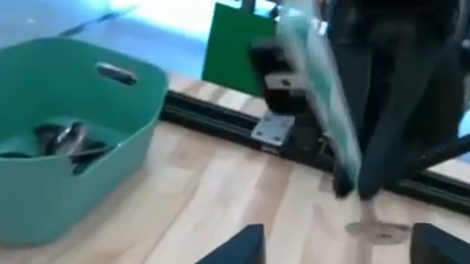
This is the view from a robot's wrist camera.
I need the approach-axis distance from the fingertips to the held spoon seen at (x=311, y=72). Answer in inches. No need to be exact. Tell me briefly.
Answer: I'd say 2 in.
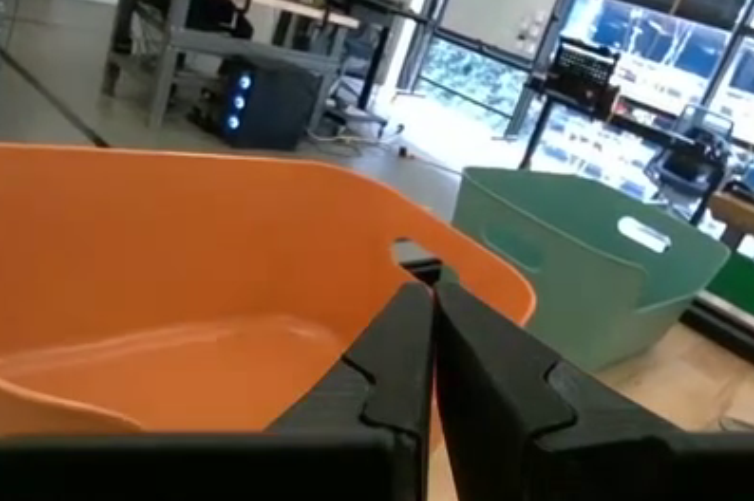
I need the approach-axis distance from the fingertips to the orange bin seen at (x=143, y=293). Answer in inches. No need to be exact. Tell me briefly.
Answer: I'd say 9 in.
